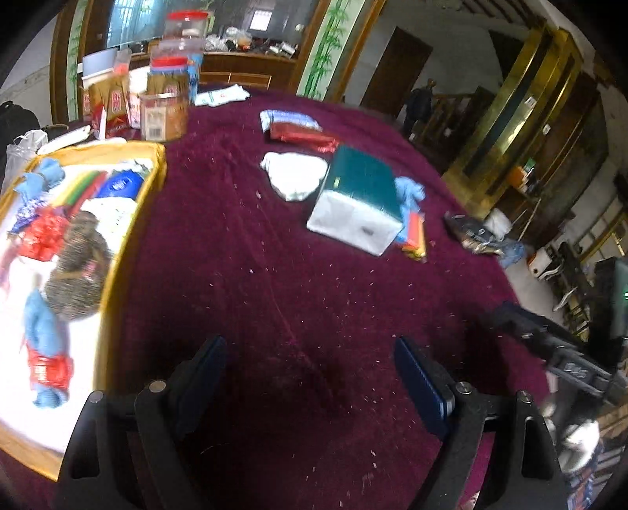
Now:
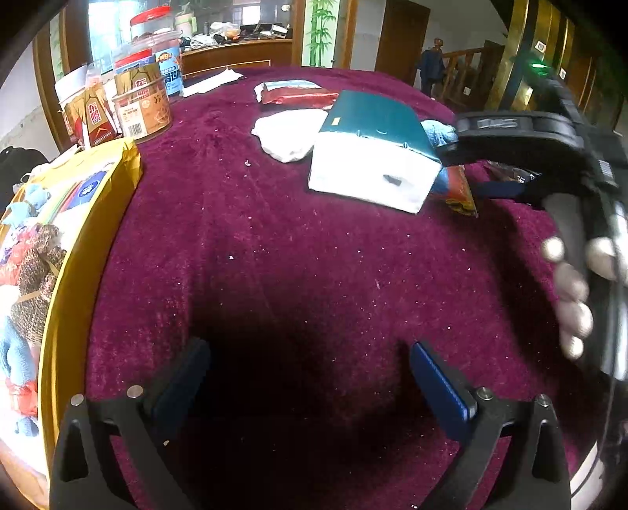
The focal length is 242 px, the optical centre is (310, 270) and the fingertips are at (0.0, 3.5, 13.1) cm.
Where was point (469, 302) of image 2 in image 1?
[409, 321]
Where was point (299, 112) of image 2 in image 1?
[303, 158]
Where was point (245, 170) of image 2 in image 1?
[256, 201]
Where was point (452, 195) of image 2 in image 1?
[409, 244]
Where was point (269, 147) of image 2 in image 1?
[276, 185]
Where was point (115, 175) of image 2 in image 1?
[152, 180]
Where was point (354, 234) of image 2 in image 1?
[335, 265]
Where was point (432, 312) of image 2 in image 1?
[383, 324]
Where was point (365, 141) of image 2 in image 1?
[354, 202]
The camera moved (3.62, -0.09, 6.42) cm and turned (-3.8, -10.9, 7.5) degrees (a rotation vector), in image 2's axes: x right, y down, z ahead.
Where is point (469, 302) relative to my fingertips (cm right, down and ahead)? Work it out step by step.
Same point in image 1: (409, 321)
Lens distortion: large, but it has little effect on this depth
With the camera's turn undone = (409, 321) rotated by (3.8, 10.9, -7.5) degrees = (472, 291)
Parallax in y = 291 - 302 = -11 px
Pixels from centre = 291 - 270 = 21 px
Depth = (focal length * move down - pixels from centre * move ahead) / parallax = (242 * (-0.09) - 21 * 6.42) / (-11) = (-21.78 - 134.82) / (-11) = -156.6 / (-11) = 14.2 cm
Right of the camera: about 11.1 cm
Down from the camera: about 2.2 cm
From the fingertips = (right, down, depth) - fingertips = (11.1, 2.2, 14.2) - (0.0, 3.5, 13.1) = (11.1, -1.3, 1.1) cm
Between the fingers? no
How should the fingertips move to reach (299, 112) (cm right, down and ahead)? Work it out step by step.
Same point in image 1: (303, 158)
Lens distortion: large, but it has little effect on this depth
With the camera's turn undone = (303, 158) rotated by (3.8, 10.9, -7.5) degrees = (333, 136)
Parallax in x = 333 - 299 = 34 px
Pixels from centre = 333 - 310 = 23 px
Depth = (focal length * move right - pixels from centre * move ahead) / parallax = (242 * 3.62 - 23 * 6.42) / 34 = (876.04 - 147.66) / 34 = 728.38 / 34 = 21.4 cm
Right of the camera: about -1.2 cm
Down from the camera: about -16.6 cm
From the fingertips = (right, down, depth) - fingertips = (-1.2, -16.6, 21.4) - (0.0, 3.5, 13.1) = (-1.2, -20.1, 8.3) cm
Between the fingers? no
